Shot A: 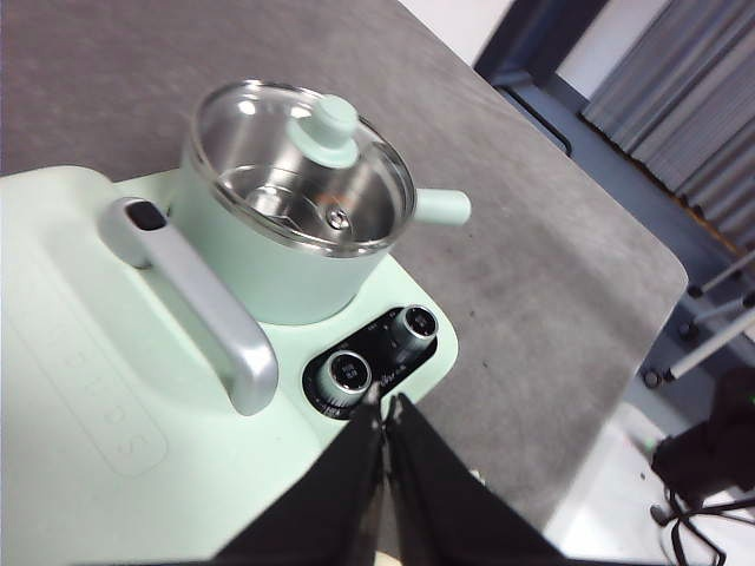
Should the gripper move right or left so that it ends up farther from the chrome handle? right
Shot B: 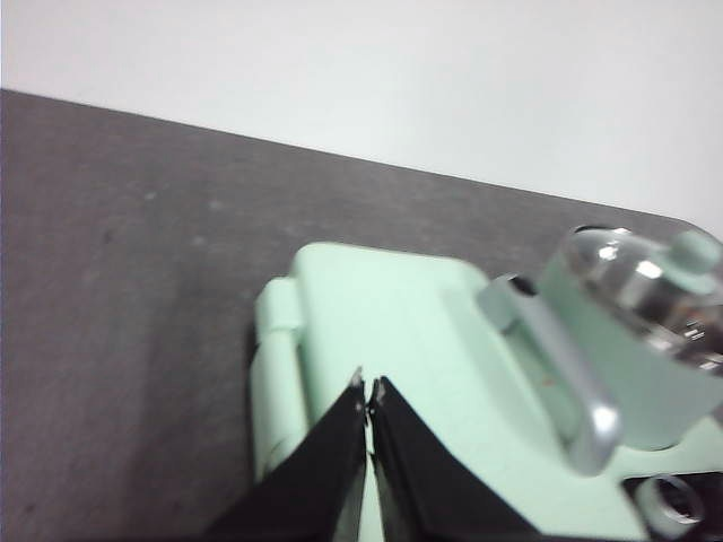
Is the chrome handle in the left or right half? right
